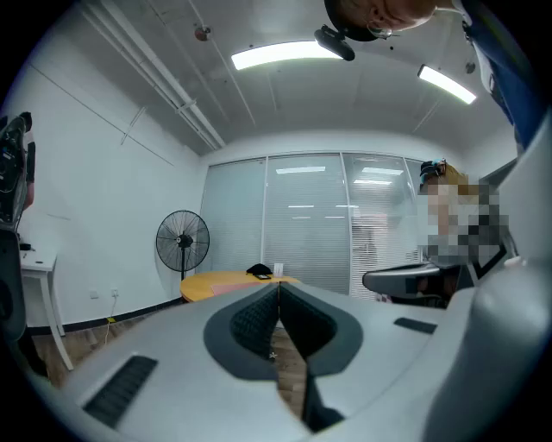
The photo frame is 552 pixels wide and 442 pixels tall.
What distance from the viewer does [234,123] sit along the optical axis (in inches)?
81.69

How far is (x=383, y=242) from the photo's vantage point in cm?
130.4

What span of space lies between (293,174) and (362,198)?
3.100 feet

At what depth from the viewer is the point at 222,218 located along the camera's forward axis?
174.9 centimetres

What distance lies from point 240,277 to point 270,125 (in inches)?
90.52

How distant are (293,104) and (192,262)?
2968 millimetres

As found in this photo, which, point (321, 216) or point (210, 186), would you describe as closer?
point (321, 216)

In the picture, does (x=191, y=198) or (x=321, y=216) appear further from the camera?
(x=191, y=198)

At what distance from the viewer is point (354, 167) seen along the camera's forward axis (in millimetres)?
1545

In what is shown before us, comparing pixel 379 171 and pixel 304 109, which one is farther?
pixel 304 109

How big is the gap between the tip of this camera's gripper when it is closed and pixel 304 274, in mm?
1461

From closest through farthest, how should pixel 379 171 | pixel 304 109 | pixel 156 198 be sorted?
1. pixel 156 198
2. pixel 379 171
3. pixel 304 109

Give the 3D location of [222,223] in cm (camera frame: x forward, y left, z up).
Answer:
(173.6, 73.6, -2.8)

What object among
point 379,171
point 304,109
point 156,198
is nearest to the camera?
point 156,198

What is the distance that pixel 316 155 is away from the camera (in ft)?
5.516

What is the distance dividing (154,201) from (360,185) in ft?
8.552

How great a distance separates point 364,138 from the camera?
159.0cm

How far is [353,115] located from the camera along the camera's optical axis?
1.692 m

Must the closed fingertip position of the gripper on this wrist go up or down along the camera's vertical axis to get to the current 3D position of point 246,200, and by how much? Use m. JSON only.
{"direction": "up", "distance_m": 0.333}

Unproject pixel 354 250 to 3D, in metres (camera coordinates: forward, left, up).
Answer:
(1.357, -0.915, -0.344)

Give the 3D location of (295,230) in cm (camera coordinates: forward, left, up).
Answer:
(154.0, -23.2, -10.6)

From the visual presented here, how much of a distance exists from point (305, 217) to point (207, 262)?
58.01 inches

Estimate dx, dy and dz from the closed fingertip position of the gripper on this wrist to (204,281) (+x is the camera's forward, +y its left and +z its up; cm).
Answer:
(74.4, 54.0, -40.1)

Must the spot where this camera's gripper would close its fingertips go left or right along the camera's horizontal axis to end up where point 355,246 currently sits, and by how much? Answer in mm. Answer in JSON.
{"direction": "right", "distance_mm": 921}

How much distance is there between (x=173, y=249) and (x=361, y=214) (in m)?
2.347

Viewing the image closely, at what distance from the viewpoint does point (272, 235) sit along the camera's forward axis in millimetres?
1579

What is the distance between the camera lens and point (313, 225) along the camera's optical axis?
151.0 centimetres
